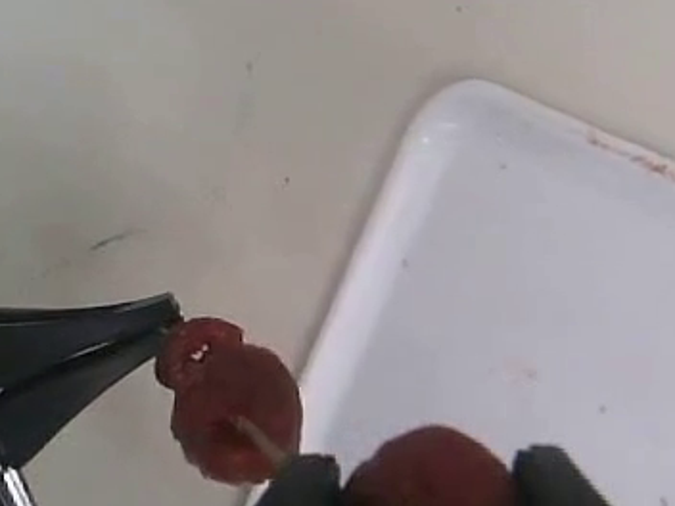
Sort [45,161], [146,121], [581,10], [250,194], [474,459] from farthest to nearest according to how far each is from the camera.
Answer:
[45,161], [146,121], [250,194], [581,10], [474,459]

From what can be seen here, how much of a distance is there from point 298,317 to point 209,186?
0.10m

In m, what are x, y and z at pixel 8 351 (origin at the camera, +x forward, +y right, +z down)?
(0.291, -0.097, 0.029)

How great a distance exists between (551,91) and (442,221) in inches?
2.39

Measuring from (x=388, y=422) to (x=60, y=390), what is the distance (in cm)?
11.5

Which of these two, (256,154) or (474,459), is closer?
(474,459)

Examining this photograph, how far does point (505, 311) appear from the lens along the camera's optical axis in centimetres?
30.9

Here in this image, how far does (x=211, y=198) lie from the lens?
0.47 metres

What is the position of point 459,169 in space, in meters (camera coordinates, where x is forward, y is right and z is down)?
(0.336, 0.044, -0.030)

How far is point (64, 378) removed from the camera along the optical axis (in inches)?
11.50

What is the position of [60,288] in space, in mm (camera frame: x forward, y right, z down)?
(580, -164, 21)

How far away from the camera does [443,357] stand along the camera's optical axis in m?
0.33

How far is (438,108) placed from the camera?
1.119 feet

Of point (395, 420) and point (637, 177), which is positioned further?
point (395, 420)

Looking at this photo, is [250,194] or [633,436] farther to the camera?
[250,194]

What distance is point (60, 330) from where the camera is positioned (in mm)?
291

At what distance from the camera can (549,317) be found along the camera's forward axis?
295 millimetres

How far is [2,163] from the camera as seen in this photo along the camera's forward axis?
687 millimetres

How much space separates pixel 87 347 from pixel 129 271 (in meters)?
0.23

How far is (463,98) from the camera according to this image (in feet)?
1.09

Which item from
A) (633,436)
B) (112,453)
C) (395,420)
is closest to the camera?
(633,436)

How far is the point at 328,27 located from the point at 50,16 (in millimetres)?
320

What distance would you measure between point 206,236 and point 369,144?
0.390ft
